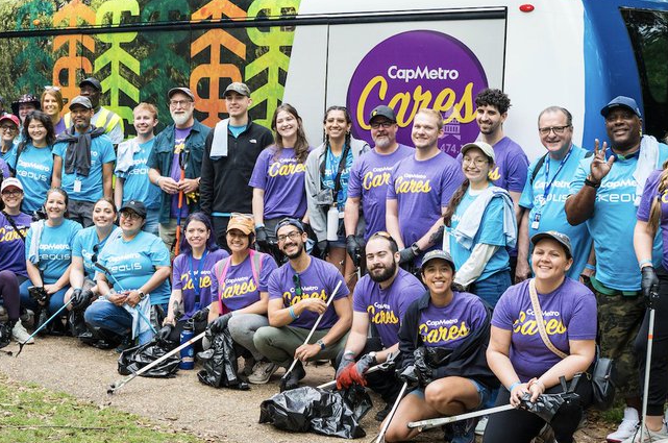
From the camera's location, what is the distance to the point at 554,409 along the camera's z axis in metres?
5.66

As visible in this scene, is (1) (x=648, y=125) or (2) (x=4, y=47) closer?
(1) (x=648, y=125)

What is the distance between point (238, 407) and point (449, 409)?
1483 millimetres

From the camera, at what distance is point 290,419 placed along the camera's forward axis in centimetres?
648

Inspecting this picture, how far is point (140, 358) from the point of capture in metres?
7.85

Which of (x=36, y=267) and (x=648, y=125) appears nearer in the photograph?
(x=648, y=125)

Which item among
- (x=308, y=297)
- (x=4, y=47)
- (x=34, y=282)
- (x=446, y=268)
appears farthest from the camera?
(x=4, y=47)

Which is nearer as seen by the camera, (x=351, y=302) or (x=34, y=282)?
(x=351, y=302)

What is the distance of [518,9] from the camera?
22.8ft

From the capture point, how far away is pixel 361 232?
764 centimetres

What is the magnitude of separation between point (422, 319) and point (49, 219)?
3871mm

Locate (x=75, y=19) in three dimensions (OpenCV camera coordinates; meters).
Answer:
(-2.39, -1.87, 9.98)

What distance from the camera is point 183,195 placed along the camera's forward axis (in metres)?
8.81

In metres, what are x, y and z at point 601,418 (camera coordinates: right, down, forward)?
(1.66, 1.22, 6.97)

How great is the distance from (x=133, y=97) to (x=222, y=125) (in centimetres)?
149

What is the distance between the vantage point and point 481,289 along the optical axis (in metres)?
6.82

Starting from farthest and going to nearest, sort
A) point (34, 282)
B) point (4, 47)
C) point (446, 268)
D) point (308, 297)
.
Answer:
point (4, 47)
point (34, 282)
point (308, 297)
point (446, 268)

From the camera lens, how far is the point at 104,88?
971cm

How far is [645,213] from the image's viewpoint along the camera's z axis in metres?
6.14

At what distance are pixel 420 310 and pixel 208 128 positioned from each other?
9.67 feet

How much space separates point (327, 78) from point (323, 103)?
0.61ft

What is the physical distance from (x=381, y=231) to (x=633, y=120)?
5.84ft

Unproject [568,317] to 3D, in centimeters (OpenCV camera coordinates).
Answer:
(123, 50, 590)
